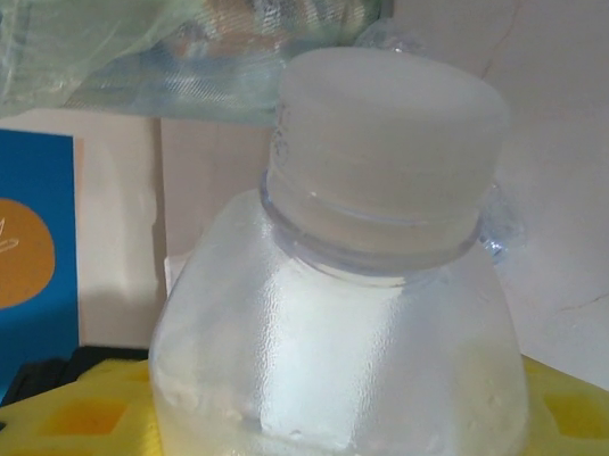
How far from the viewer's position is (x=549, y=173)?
11.61 inches

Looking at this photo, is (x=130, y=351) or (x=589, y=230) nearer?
(x=130, y=351)

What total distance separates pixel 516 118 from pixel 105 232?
673 mm

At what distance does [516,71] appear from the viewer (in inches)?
12.20

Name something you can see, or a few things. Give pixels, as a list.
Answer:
- white cap (389, 158)

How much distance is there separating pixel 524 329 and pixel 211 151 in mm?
482

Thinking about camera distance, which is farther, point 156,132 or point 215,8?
point 156,132

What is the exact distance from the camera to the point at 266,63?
344mm

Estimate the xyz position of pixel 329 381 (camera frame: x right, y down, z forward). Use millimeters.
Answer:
(4, 22, 64)

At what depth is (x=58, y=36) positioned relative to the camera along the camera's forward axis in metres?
0.242

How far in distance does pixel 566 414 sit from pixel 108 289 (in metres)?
0.790

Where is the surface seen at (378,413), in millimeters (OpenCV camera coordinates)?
(10, 26, 63)

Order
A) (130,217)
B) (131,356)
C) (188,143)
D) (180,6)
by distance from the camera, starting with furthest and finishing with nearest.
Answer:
(130,217)
(188,143)
(180,6)
(131,356)

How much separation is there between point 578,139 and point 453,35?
131mm

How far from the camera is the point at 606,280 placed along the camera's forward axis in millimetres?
271

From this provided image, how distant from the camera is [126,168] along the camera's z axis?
800 mm

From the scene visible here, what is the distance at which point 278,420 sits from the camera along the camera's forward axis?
6.2cm

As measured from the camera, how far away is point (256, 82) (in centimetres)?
35.7
